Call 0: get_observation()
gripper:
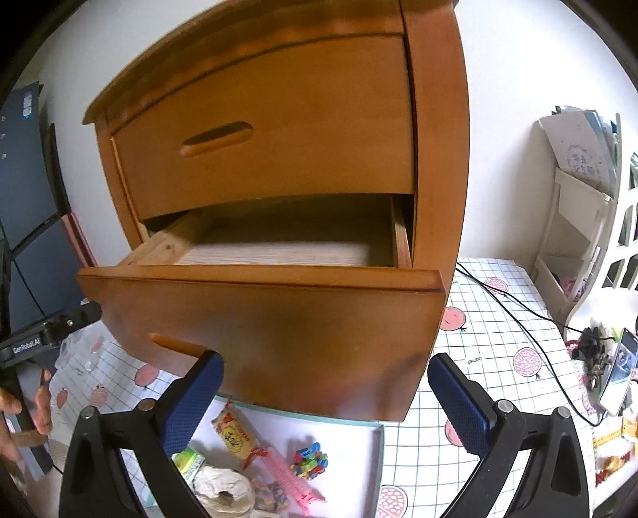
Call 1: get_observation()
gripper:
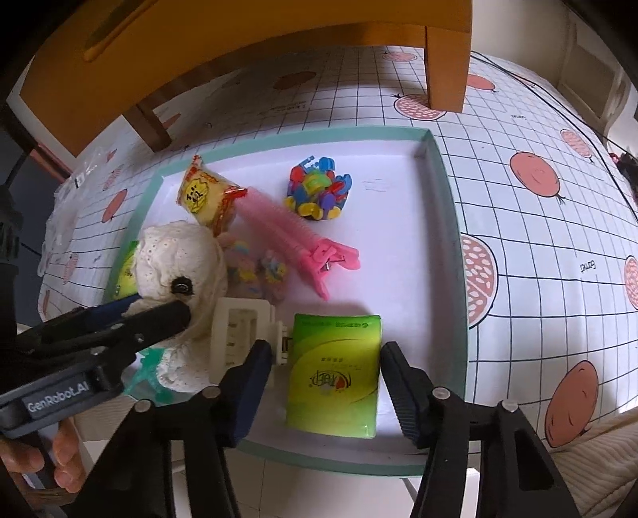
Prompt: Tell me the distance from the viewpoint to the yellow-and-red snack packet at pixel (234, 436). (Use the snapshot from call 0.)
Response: 27.2 centimeters

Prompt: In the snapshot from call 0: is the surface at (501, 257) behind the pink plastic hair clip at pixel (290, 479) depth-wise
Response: yes

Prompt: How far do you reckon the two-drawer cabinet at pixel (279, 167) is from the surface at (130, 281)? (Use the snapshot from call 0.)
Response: 16.5 centimeters

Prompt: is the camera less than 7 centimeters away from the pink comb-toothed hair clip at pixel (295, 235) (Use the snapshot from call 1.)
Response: no

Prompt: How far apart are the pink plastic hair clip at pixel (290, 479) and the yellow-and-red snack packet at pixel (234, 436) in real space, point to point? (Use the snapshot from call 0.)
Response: 9.8 centimeters

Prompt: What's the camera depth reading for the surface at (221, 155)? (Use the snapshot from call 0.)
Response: 21.3 centimeters

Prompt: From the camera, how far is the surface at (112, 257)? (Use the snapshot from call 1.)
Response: 23.8 centimeters

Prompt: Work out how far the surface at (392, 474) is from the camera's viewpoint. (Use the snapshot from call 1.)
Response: 9.0 centimeters

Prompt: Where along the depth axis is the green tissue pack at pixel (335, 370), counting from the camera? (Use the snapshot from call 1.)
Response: 11.5 centimeters

